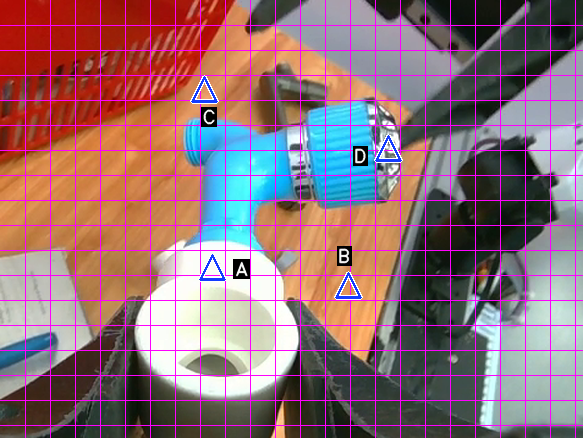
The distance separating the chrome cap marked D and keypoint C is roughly 47.3 cm.
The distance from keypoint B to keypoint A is 41.5 cm.
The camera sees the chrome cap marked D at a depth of 18.6 cm.
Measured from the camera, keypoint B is 53.7 cm away.
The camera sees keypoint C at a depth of 62.1 cm.
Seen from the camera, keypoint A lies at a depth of 13.3 cm.
